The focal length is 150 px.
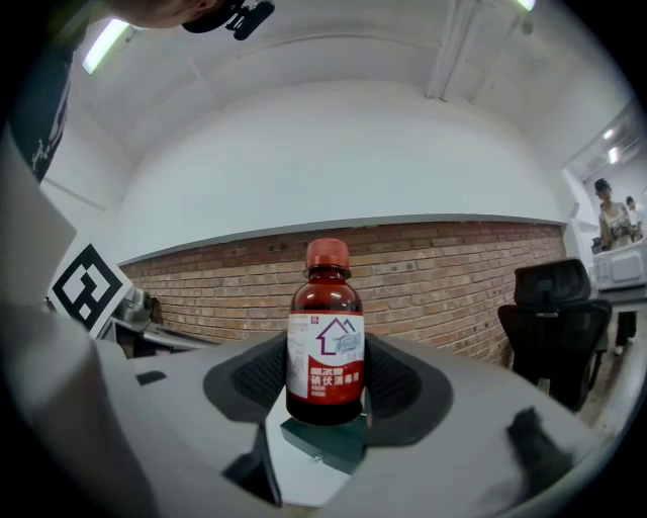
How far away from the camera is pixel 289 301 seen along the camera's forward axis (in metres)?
0.753

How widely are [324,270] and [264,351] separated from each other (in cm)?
6.3

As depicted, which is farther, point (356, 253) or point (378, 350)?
point (356, 253)

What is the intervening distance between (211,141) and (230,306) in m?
1.377

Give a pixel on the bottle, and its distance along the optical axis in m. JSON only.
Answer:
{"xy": [326, 344], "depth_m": 0.085}

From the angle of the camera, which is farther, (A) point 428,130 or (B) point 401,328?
(A) point 428,130

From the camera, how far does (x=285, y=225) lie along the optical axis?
695 millimetres

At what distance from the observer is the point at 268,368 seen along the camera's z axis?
7.7 centimetres

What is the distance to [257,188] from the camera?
762 millimetres

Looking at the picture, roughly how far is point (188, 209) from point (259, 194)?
1.840 ft

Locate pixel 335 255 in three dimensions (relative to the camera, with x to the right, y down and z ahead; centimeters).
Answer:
(0.6, -0.2, 10.5)

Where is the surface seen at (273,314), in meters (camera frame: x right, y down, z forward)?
(-0.276, 0.290, 0.746)

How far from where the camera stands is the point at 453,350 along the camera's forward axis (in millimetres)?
619

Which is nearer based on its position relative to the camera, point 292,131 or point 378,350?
point 378,350

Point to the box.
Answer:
(326, 443)

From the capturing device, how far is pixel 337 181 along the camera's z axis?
2.386 feet

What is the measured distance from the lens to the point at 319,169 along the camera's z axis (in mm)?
754

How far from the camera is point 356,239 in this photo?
79.5 centimetres

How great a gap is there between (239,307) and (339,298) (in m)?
0.872
